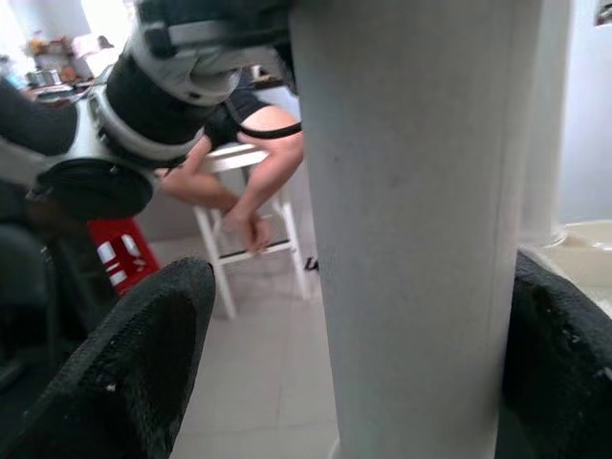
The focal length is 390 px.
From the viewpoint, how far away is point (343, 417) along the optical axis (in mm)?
84

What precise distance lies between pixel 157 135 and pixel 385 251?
0.217 metres

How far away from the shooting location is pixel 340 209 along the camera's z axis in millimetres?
66

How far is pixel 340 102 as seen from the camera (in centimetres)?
6.0

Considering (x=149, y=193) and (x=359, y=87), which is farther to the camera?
(x=149, y=193)

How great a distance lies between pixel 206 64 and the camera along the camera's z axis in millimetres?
201

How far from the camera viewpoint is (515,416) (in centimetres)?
7.2

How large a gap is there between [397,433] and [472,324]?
29mm

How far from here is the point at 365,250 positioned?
64 mm

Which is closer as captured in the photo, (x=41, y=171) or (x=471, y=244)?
(x=471, y=244)

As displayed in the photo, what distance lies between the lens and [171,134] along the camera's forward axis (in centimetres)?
24.4

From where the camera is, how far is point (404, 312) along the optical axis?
0.065 m

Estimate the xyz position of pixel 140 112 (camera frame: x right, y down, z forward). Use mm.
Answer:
(-98, -67, 229)

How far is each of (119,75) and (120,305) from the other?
19.4 centimetres

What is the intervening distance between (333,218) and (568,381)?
0.149 feet

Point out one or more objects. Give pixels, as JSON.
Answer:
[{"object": "red crate", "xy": [120, 252]}, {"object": "white stool", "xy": [219, 265]}]

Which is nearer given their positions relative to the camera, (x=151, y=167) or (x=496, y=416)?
(x=496, y=416)

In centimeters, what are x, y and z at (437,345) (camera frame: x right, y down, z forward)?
(2.3, 2.1, 6.7)
